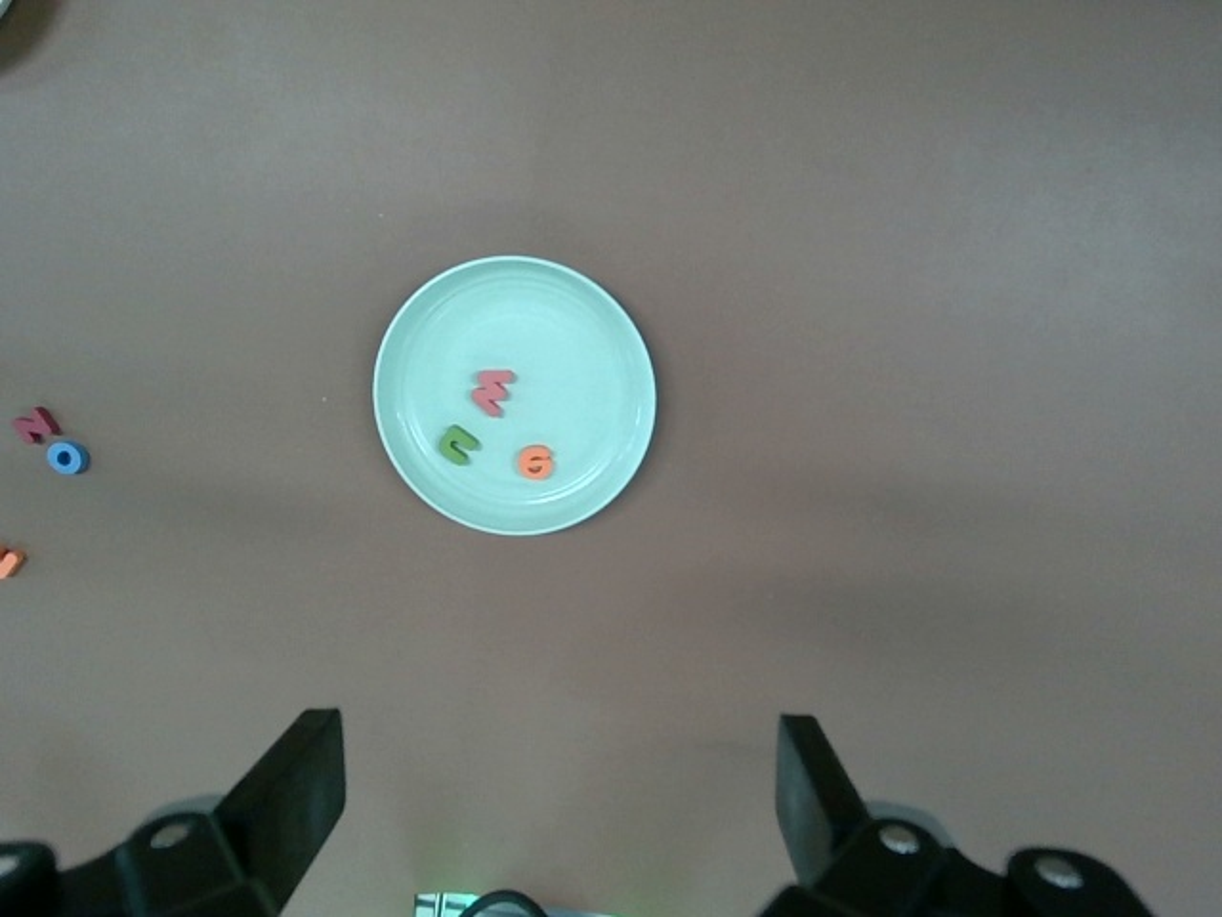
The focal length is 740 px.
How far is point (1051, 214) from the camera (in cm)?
50.8
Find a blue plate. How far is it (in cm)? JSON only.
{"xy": [531, 319], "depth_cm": 52.3}
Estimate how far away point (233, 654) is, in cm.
60.1
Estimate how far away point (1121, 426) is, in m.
0.54
